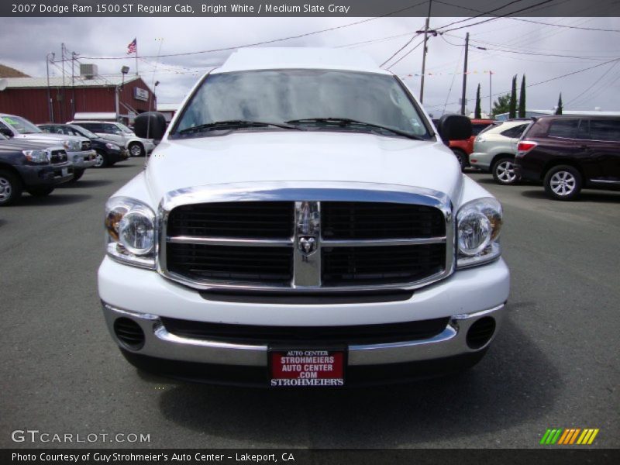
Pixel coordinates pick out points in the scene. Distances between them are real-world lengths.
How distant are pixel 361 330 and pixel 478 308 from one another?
60 cm

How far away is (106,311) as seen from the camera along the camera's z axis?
2787 millimetres

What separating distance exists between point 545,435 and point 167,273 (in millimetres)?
2033

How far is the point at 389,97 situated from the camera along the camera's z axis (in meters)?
4.23

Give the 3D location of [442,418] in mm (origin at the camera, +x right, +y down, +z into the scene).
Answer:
(697, 979, 2990)

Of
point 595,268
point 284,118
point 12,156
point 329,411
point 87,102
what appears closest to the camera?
point 329,411

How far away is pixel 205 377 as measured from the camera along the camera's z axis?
8.73 ft

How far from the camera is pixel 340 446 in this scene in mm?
2740

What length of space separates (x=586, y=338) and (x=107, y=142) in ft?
62.1

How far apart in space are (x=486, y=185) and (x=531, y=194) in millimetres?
2143

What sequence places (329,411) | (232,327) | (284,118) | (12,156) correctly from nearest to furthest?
1. (232,327)
2. (329,411)
3. (284,118)
4. (12,156)

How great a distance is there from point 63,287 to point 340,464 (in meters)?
3.67

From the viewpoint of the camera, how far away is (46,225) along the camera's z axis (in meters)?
8.58

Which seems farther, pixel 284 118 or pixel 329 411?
pixel 284 118

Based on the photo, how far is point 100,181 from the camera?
15.3m

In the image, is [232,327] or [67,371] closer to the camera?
[232,327]

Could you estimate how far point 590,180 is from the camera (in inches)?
460

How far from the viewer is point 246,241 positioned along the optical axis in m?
2.62

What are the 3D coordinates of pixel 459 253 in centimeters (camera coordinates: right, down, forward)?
(74, 11, 281)

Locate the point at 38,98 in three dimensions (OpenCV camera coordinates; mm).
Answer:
(-24281, -12019, 50688)

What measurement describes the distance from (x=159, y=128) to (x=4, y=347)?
194 centimetres

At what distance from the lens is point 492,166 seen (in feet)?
50.7

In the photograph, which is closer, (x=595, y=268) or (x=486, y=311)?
(x=486, y=311)
